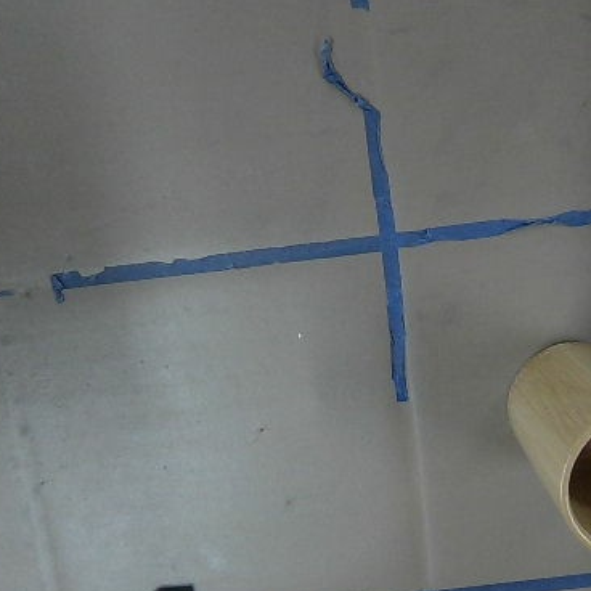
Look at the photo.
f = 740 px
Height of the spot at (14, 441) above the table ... 0.0cm
